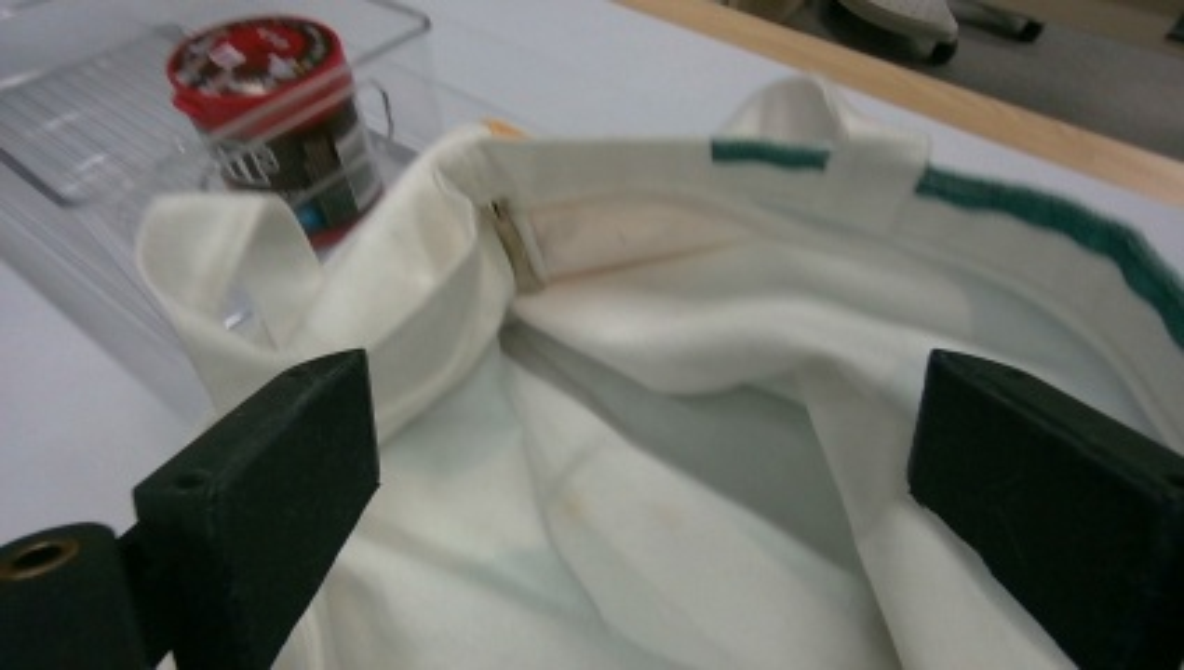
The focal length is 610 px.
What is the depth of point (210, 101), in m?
0.21
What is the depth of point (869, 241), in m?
0.18
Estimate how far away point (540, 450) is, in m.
0.21
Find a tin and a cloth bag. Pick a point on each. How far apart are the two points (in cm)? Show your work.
Tin: pixel (261, 79), depth ≈ 22.0 cm
Cloth bag: pixel (652, 314), depth ≈ 20.6 cm
Offset across the image ≈ 16.5 cm
Depth offset = 22.0 − 20.6 = 1.4 cm
Total distance = √(offset across the image² + depth offset²) = √(16.5² + 1.4²) = 16.6 cm
